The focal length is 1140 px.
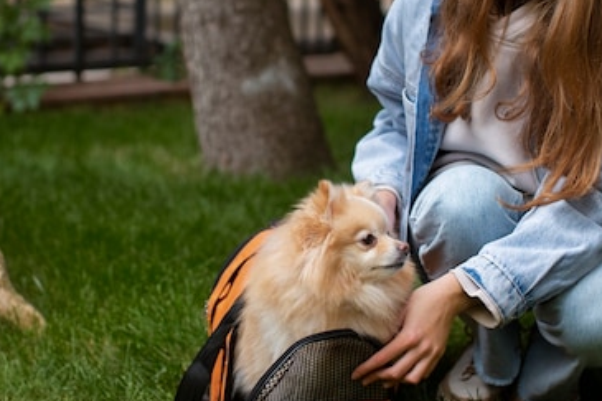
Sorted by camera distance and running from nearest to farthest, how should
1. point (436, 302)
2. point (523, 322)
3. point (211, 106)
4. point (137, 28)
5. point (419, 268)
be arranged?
point (436, 302) < point (419, 268) < point (523, 322) < point (211, 106) < point (137, 28)

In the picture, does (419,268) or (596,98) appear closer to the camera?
(596,98)

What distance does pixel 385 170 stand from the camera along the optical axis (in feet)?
8.85

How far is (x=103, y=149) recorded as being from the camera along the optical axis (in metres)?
5.41

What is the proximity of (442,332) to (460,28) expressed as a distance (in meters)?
0.67

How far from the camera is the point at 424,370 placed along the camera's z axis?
229 cm

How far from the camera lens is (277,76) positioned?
474 cm

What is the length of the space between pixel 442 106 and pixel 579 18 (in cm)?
38

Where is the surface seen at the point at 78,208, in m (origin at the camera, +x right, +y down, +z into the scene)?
(-0.84, 0.03, 4.25)

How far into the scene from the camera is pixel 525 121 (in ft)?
8.23

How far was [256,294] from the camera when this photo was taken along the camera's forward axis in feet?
7.63

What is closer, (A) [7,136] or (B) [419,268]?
(B) [419,268]

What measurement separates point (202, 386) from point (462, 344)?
92 centimetres

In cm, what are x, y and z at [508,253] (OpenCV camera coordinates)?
(42, 11, 233)

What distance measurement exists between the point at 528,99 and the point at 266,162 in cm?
236

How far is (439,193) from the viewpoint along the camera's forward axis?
2.50 m

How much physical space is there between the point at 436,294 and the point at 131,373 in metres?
0.86

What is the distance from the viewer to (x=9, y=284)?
3.24 metres

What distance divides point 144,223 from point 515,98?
1848 mm

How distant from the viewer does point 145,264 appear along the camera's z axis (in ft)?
11.5

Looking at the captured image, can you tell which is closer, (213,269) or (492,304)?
(492,304)

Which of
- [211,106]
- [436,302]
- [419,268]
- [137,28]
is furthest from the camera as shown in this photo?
[137,28]

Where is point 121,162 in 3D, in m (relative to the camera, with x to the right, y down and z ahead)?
(-0.81, -0.17, 5.09)
